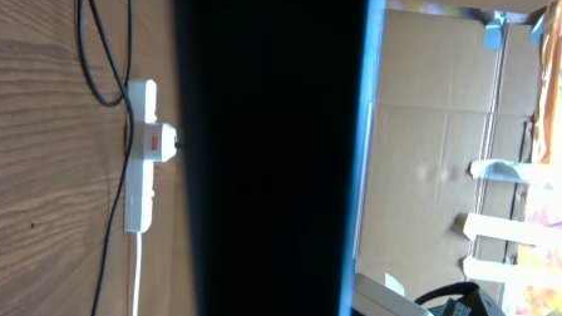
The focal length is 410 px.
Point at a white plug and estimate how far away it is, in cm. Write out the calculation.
Pixel: (153, 149)
Endpoints: (148, 228), (153, 82)
Size in pixels = sqrt((153 - 148)^2 + (228 - 82)^2) = 146 px
True size: about 20.0 cm
Distance = focal length * true size / size in pixels = 410 * 20.0 / 146 = 56.2 cm
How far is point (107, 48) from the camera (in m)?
0.428
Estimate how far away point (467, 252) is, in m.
1.038
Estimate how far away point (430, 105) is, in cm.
97.3
